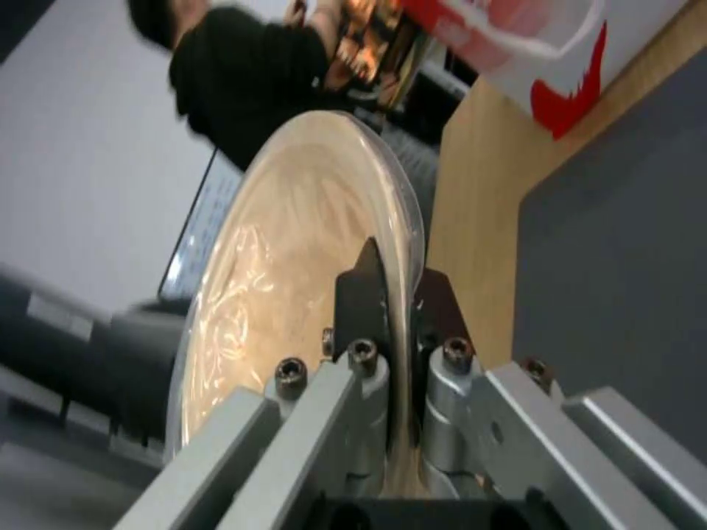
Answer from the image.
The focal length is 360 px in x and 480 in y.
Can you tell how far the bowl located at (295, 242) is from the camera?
~7.3 in
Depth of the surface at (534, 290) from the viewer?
~18.1 in
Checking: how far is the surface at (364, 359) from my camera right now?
~3.7 in
